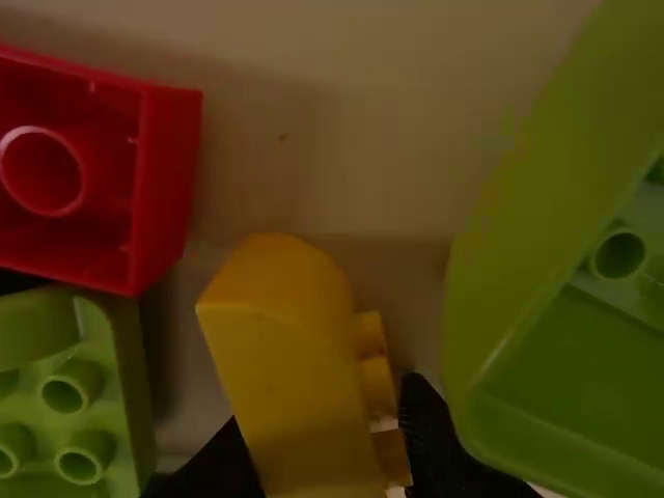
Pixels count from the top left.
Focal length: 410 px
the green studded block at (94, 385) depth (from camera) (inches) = 2.9
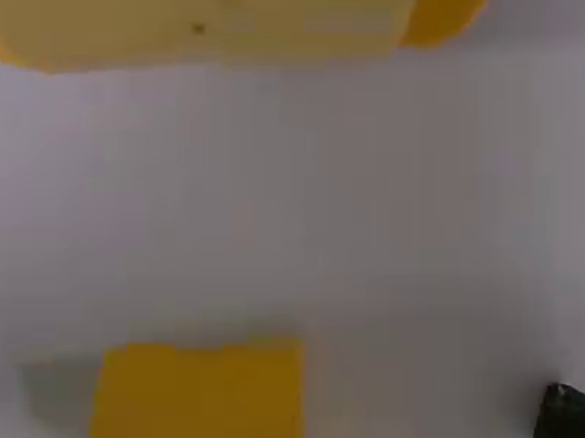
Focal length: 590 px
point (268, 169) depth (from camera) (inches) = 3.2
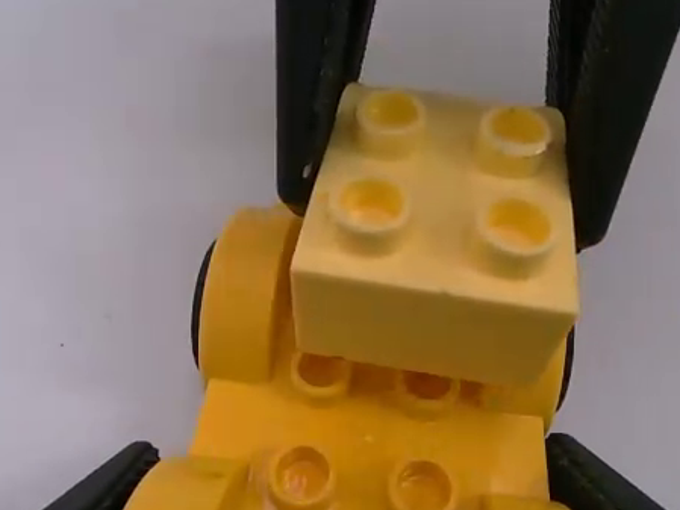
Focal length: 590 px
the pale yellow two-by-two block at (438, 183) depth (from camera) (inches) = 3.0
